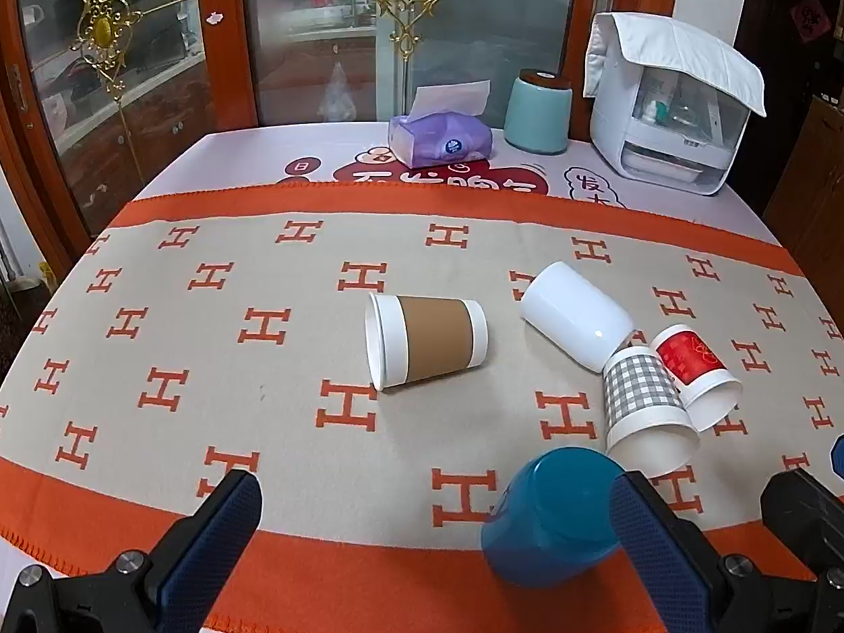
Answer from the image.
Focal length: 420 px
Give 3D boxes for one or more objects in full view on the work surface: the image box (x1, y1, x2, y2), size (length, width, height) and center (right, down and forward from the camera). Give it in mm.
- brown paper cup: [365, 293, 488, 390]; [87, 71, 67]; [2, 19, 317] mm
- white cup: [521, 262, 634, 372]; [90, 49, 56]; [129, 7, 341] mm

